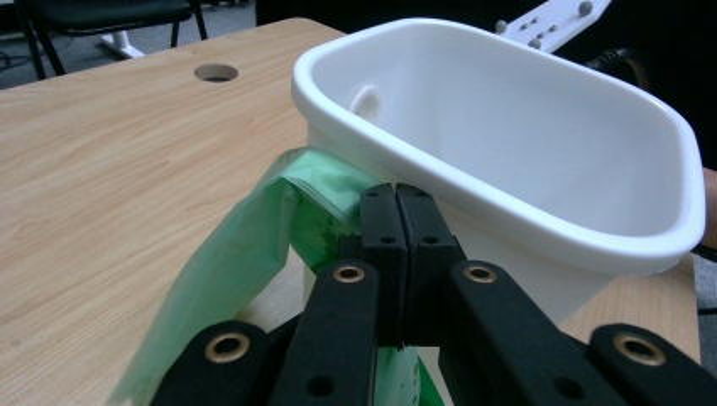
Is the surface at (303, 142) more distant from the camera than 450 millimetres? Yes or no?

No.

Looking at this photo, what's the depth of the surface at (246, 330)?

The camera is 6.0 centimetres from the surface at (246, 330).

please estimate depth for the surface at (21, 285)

It's about 21.4 centimetres away.

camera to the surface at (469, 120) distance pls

19.4 centimetres or so.

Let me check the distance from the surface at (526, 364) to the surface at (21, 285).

Roughly 27.6 centimetres in a straight line.

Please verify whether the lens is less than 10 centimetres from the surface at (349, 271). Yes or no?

Yes.

